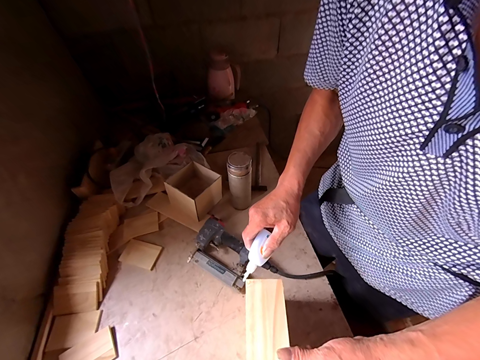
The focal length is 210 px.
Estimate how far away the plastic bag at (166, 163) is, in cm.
80.1
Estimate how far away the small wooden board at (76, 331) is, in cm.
52.3
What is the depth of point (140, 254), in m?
0.631
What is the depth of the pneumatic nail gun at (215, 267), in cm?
61.3
